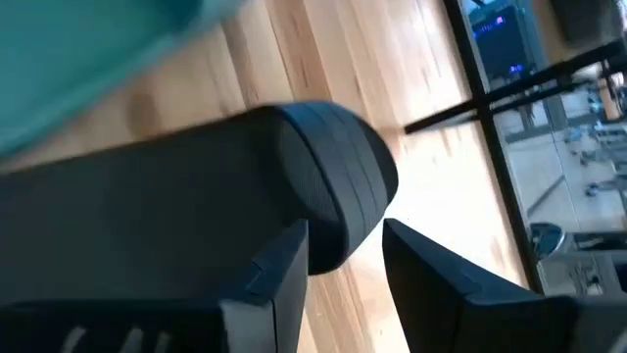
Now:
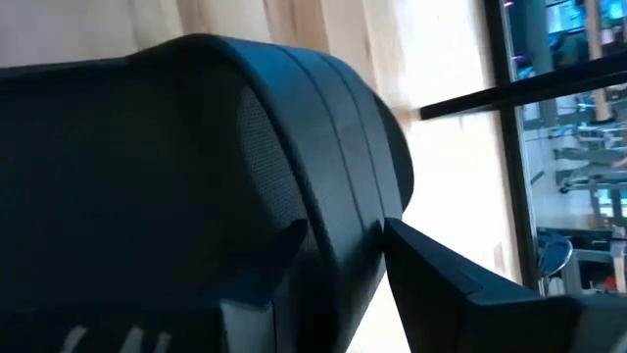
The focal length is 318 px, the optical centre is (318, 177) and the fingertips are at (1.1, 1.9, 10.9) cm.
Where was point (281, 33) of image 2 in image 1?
[297, 88]
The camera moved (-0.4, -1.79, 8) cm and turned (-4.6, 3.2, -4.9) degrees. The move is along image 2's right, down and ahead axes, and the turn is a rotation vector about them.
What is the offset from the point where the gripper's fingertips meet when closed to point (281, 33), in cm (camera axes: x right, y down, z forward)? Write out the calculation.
Same point in image 1: (297, 88)
Lens distortion: small
With the camera's turn undone = (297, 88) rotated by (4.6, -3.2, 4.9) degrees = (287, 57)
Disparity in y = 57 − 33 = 24 px
Pixels from centre = 57 − 177 = -120 px
Depth = (focal length × move down − pixels from centre × move ahead) ÷ disparity = (318 × (-1.79) − (-120) × 8) ÷ 24 = (-569.22 − (-960)) ÷ 24 = 390.78 ÷ 24 = 16.3 cm
Right of the camera = (x − centre x) × depth ÷ focal length = (281 − 318) × 16.3 ÷ 318 = -1.9 cm
Down from the camera = (y − centre y) × depth ÷ focal length = (33 − 177) × 16.3 ÷ 318 = -7.4 cm
From the fingertips = (right, down, depth) − fingertips = (-1.9, -7.4, 16.3) − (1.1, 1.9, 10.9) = (-3.0, -9.3, 5.4) cm
Between the fingers? no
